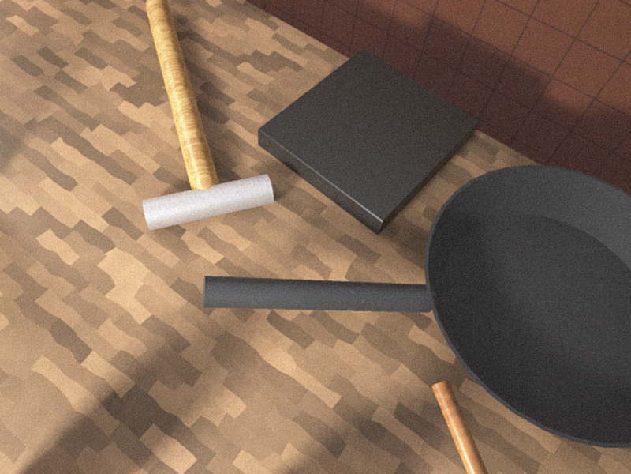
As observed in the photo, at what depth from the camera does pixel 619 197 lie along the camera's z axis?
1.507ft

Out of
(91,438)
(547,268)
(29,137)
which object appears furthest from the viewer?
(29,137)

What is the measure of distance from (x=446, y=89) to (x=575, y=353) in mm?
485

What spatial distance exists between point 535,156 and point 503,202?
1.130 ft

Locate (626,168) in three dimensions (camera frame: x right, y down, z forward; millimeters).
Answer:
(421, -92, 694)

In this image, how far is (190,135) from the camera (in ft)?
1.555

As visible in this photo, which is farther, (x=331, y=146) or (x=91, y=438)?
(x=331, y=146)

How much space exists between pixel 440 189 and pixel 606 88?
0.309m

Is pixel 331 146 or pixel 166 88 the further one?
pixel 166 88

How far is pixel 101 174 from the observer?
18.68 inches

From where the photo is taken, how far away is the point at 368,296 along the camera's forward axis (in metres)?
0.377

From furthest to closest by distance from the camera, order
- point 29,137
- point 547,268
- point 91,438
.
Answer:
1. point 29,137
2. point 547,268
3. point 91,438

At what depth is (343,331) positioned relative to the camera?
0.417 meters

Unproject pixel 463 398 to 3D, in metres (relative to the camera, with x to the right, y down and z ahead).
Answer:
(0.115, 0.125, 0.398)

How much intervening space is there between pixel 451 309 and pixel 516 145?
0.443 metres

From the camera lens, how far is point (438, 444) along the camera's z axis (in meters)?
0.379

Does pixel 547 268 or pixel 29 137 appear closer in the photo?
pixel 547 268

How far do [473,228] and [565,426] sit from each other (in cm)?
18.2

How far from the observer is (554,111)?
701 mm

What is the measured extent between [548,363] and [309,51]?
0.404 m

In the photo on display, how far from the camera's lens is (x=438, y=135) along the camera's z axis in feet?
1.644

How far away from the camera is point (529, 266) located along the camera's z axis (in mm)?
458

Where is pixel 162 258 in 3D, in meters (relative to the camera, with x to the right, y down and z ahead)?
(-0.130, 0.018, 0.437)
